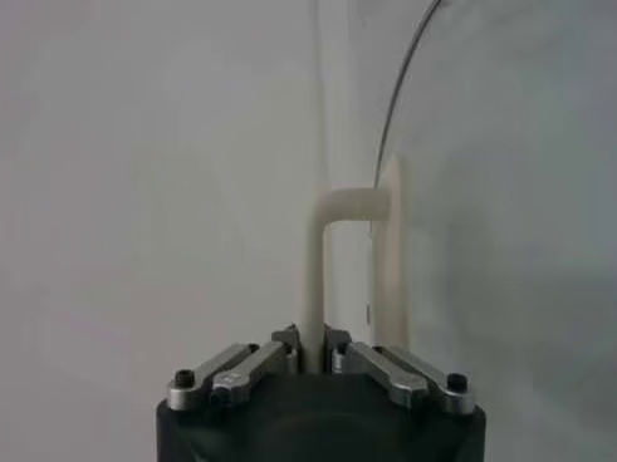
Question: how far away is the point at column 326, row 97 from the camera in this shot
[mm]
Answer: 567mm

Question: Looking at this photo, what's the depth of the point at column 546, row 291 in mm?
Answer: 194mm

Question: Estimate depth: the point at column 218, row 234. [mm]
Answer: 531mm

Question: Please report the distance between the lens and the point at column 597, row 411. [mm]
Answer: 168mm

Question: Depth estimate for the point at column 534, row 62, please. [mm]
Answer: 195mm

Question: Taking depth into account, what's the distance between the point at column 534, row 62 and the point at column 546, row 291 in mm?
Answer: 107mm

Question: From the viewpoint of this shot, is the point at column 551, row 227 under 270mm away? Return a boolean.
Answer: true

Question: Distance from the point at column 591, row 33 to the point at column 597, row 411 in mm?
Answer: 151mm

